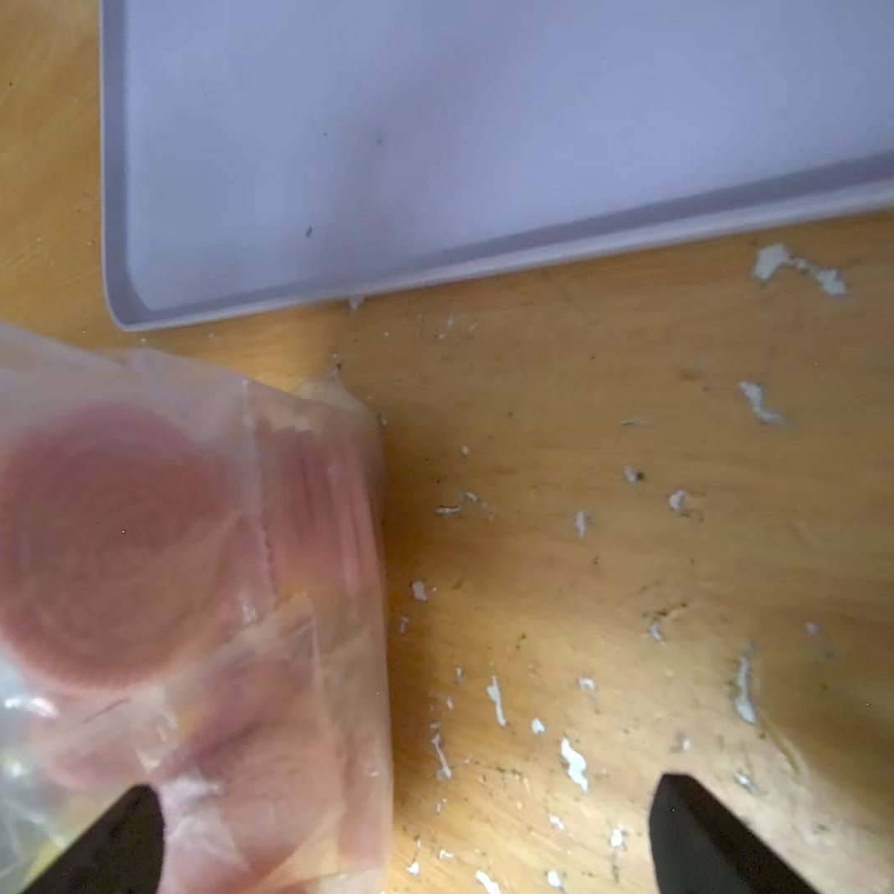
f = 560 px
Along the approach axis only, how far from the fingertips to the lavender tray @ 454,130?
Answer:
113 millimetres
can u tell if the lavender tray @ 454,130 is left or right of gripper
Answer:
right
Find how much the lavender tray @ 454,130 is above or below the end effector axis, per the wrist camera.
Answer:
up 103 millimetres
